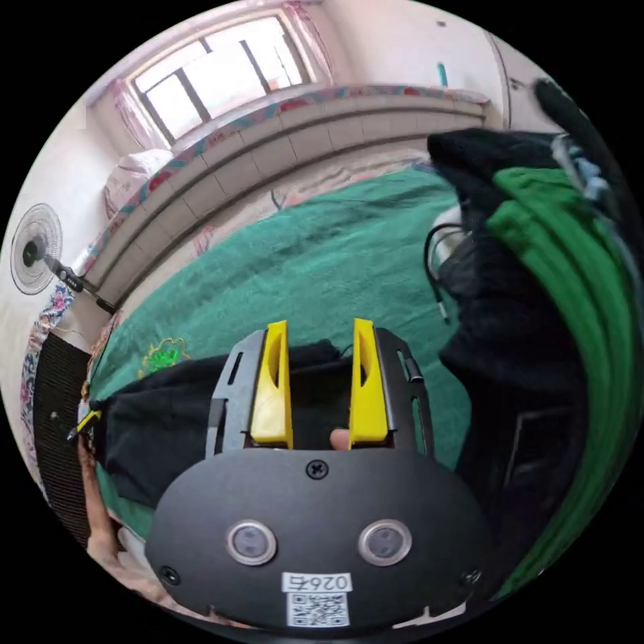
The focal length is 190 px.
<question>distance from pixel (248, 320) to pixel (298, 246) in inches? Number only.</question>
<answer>16.6</answer>
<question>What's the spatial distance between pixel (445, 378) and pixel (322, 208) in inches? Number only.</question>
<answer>38.6</answer>
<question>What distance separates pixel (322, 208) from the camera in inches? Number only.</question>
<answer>35.9</answer>
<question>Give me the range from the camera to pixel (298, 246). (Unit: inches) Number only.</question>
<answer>33.5</answer>
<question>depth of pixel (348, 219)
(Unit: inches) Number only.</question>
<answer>32.9</answer>
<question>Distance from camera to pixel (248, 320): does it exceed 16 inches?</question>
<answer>Yes.</answer>
